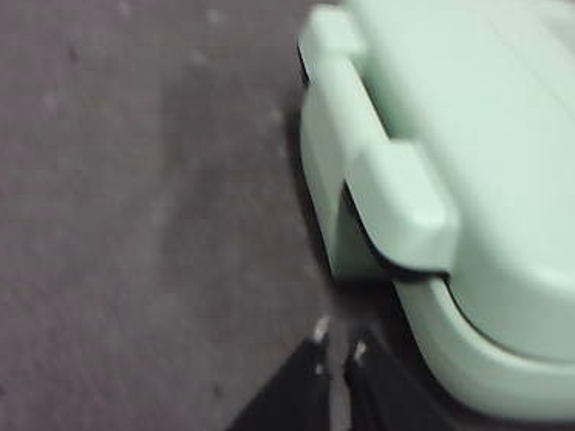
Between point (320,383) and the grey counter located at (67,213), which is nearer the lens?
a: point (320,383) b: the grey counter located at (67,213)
a
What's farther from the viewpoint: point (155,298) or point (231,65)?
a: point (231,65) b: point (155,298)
a
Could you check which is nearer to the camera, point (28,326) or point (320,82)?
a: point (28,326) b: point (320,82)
a
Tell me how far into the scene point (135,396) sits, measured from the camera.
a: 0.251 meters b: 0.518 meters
a
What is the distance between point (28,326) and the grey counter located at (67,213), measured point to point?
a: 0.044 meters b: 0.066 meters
b
